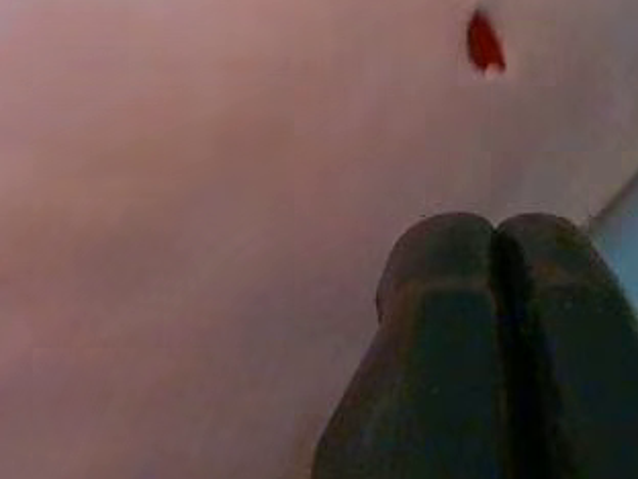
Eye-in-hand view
the depth at the pillow @ (78, 105)?
[A] 21.6cm
[B] 15.0cm
[B] 15.0cm
From the camera, how far is the surface at (346, 189)?
[A] 7.5cm
[B] 15.2cm
[B] 15.2cm
the depth at the surface at (589, 9)?
[A] 9.6cm
[B] 18.4cm
[C] 5.0cm
[D] 2.6cm
[B] 18.4cm
Estimate the distance between the camera and the surface at (594, 185).
[A] 20.0cm
[B] 11.9cm
[C] 56.0cm
[D] 33.4cm
[A] 20.0cm
